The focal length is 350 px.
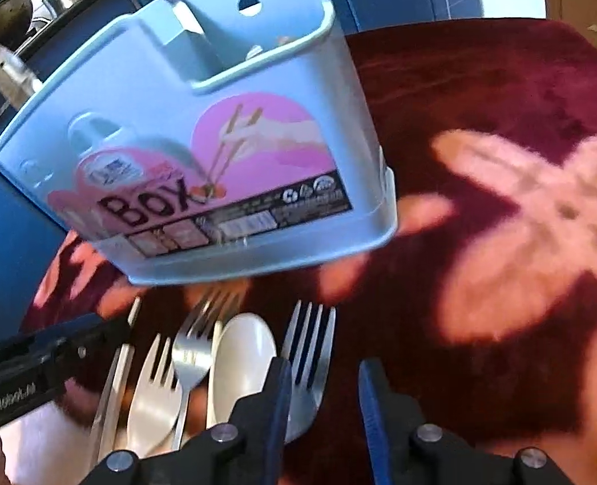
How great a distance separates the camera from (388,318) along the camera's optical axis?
136 mm

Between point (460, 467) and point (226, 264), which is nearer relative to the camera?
point (460, 467)

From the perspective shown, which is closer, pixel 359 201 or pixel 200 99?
pixel 200 99

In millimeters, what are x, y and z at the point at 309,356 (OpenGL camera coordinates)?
(4, -45, -134)

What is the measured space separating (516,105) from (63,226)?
0.717 metres

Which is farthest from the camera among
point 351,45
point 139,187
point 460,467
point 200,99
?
point 351,45

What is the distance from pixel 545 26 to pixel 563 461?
37.9cm

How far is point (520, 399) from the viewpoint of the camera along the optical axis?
0.093 m

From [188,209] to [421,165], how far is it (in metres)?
0.126

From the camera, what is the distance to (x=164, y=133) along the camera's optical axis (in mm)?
119

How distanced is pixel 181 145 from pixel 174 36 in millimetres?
56

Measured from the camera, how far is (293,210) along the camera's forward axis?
15.1 centimetres

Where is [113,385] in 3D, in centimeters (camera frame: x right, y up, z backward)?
(-10.6, -7.7, -16.6)

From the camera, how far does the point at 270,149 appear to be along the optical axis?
126mm

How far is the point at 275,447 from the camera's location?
0.073 metres

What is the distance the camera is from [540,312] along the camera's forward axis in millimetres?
109

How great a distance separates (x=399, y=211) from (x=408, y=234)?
0.016 m

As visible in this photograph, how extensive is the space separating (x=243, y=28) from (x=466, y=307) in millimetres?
156

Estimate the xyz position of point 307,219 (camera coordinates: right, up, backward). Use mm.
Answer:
(4, 10, -155)

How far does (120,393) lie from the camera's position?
16.4 centimetres

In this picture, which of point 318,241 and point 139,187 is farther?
point 318,241

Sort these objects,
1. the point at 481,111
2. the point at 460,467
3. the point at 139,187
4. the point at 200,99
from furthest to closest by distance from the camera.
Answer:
the point at 481,111 → the point at 139,187 → the point at 200,99 → the point at 460,467

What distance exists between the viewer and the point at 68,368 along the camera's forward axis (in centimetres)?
14.0
